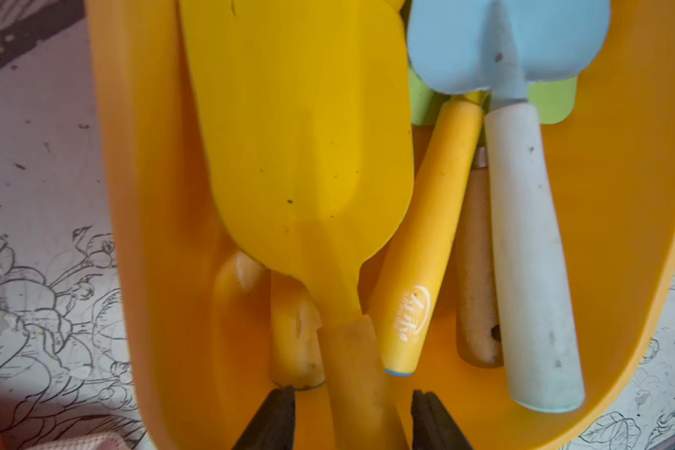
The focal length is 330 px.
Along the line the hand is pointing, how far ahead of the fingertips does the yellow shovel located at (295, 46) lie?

1.8 in

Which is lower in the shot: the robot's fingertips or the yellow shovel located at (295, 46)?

The robot's fingertips

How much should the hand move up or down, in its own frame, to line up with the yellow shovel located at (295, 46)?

3.4 in up

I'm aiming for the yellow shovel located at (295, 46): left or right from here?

Left

